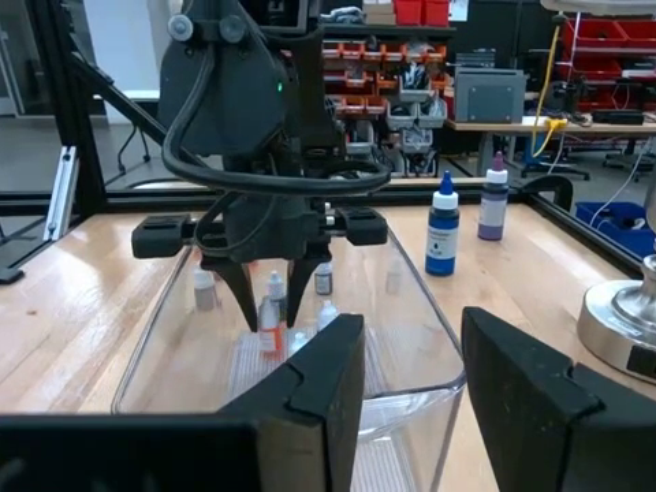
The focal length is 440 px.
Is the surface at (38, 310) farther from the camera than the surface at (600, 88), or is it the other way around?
The surface at (600, 88).
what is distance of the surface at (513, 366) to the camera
Approx. 7.3 cm.
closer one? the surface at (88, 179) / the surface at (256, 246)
The surface at (256, 246).
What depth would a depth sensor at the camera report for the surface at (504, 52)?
Approx. 396.1 cm.
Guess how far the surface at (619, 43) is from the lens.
Approx. 407.5 cm.
